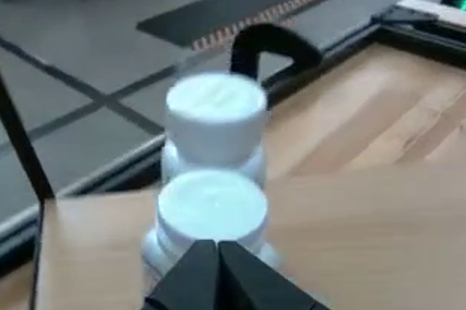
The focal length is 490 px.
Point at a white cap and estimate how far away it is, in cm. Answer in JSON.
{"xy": [215, 101], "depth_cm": 20.7}
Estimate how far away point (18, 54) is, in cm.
249.0
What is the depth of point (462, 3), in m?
1.601
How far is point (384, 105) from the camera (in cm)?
47.0
